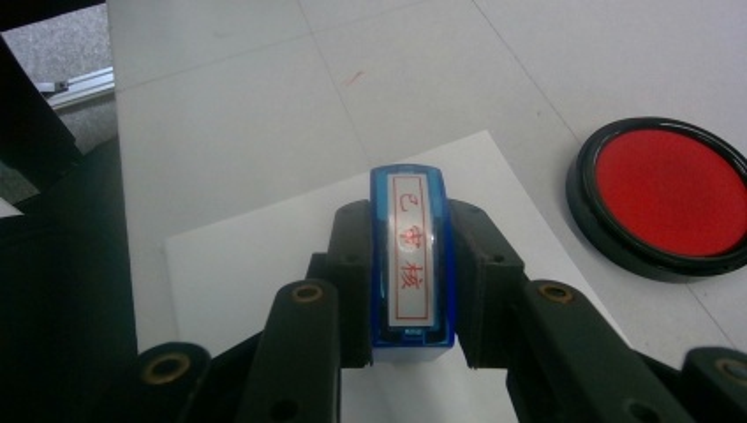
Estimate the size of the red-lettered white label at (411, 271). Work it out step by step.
Actual size ≈ 3.4 cm
Edges: (411, 175), (411, 325)
Apparent size = 325 - 175 = 150 px
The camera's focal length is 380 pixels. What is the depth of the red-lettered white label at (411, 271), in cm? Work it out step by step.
Distance = focal length * actual size / apparent size = 380 * 3.4 / 150 = 8.6 cm
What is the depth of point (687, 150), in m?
0.154
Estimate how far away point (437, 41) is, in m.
0.202
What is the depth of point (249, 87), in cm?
19.3
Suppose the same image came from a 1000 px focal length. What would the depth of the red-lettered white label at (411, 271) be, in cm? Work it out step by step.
Distance = focal length * actual size / apparent size = 1000 * 3.4 / 150 = 22.7 cm
